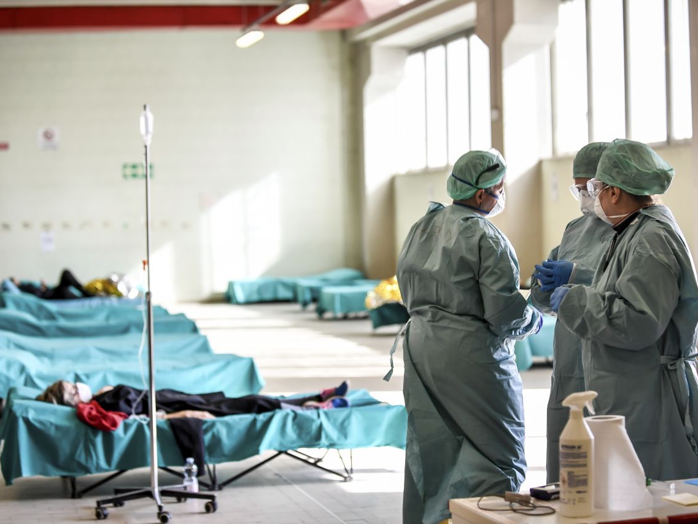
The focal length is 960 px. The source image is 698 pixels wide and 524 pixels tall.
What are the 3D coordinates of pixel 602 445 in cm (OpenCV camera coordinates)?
(62, 45, 234)

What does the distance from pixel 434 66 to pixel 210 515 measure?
12508mm

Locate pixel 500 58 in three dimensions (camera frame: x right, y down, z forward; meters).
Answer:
(2.00, -2.69, 12.68)

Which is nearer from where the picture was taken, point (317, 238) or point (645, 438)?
point (645, 438)

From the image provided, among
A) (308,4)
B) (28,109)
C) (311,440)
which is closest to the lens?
(311,440)

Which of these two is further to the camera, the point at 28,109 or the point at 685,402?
the point at 28,109

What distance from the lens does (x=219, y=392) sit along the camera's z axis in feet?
20.0

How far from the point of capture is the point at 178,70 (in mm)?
17236

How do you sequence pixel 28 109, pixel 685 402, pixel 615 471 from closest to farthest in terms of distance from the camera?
1. pixel 615 471
2. pixel 685 402
3. pixel 28 109

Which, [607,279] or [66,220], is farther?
[66,220]

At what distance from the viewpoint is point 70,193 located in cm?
1679

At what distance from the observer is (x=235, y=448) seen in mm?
5222

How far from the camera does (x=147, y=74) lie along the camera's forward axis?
17.2m

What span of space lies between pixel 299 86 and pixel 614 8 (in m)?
7.45

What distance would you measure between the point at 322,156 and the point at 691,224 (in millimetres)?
8997

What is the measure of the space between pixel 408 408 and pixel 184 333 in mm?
5760

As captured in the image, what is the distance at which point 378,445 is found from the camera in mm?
5401

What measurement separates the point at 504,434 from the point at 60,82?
49.1 feet

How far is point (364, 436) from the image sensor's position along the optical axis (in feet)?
17.6

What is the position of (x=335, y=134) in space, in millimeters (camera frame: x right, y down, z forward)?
(-252, -2375, 18019)

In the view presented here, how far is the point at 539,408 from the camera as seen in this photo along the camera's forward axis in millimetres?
7387

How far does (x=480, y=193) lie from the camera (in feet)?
12.1

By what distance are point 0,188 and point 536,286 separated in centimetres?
1479
